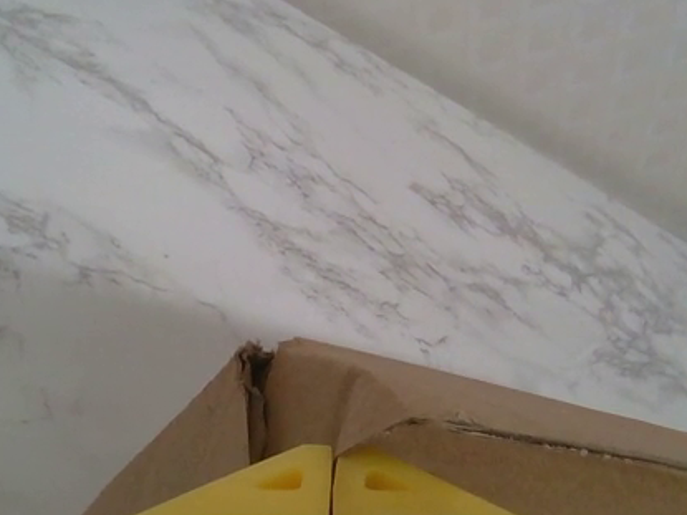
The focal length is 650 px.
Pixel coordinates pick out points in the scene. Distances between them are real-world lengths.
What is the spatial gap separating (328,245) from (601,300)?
0.298 m

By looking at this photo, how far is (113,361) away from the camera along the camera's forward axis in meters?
0.278

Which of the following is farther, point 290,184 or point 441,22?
point 441,22

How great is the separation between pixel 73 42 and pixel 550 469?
36.6 centimetres

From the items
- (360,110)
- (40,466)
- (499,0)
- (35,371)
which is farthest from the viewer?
(499,0)

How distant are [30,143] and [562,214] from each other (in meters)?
0.488

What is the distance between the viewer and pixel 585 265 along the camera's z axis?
601mm

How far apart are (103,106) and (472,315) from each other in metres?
0.273

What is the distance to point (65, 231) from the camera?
0.995ft

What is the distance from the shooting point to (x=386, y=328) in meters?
0.393

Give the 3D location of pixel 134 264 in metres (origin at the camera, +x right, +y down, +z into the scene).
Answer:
(-0.103, 0.003, 0.316)

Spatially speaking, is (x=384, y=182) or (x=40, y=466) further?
(x=384, y=182)

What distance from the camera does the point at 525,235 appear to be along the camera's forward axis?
57.0 cm

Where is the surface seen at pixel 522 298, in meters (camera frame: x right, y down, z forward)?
(0.138, 0.032, 0.504)

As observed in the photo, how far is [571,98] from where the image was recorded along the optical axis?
0.678m

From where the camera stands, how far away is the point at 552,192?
0.656 m

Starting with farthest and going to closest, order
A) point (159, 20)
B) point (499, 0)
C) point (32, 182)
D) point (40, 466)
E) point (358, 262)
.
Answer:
point (499, 0) > point (159, 20) > point (358, 262) > point (32, 182) > point (40, 466)

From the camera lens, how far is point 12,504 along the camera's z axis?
22.3cm

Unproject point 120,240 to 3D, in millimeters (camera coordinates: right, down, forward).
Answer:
(-111, -8, 319)

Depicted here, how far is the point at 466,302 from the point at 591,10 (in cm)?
32.7

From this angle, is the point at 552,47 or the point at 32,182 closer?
the point at 32,182

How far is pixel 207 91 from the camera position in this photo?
1.414 feet

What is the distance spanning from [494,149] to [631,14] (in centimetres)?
17.2
